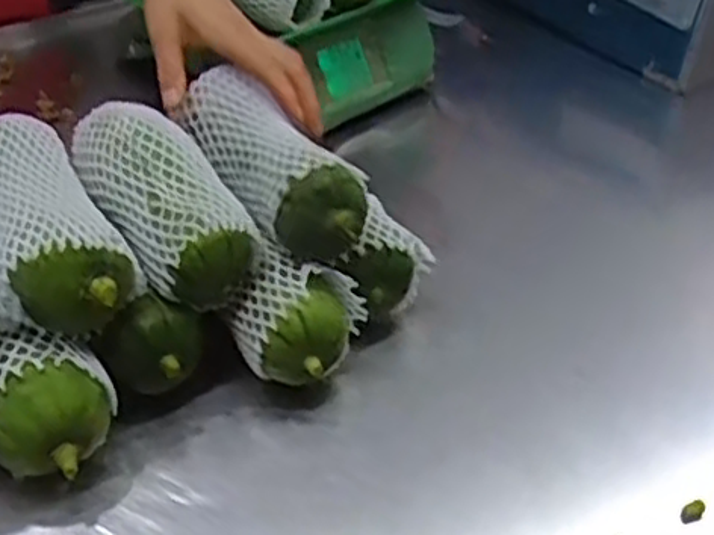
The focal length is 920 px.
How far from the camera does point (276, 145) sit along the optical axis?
628mm

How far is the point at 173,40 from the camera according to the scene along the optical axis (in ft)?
2.162

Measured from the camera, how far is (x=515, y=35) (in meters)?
1.039

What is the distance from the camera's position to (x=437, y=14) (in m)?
1.031

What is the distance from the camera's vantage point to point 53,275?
0.534 meters

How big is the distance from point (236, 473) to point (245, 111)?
0.251 metres

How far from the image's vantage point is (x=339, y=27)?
85.4cm

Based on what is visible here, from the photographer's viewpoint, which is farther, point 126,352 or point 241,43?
point 241,43

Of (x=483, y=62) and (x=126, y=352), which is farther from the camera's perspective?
(x=483, y=62)

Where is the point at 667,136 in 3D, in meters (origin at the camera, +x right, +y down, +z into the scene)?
(0.323, -0.136, 0.975)

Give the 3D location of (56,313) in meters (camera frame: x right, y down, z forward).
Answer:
(-0.182, 0.028, 0.552)

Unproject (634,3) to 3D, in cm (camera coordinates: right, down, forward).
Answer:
(27.4, -26.1, 92.4)

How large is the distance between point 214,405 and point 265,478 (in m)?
0.074

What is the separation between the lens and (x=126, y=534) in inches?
21.41

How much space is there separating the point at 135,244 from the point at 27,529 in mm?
187

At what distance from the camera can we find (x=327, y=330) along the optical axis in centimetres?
60.0

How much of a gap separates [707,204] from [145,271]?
713 mm

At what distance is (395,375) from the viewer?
67.1 centimetres

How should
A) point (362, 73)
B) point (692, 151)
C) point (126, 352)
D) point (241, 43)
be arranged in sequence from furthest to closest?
point (692, 151)
point (362, 73)
point (241, 43)
point (126, 352)

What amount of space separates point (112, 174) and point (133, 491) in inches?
8.24

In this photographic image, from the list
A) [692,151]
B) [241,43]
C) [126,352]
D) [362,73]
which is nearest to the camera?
[126,352]

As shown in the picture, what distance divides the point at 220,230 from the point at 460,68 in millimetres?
584

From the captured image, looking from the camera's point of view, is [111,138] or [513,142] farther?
[513,142]
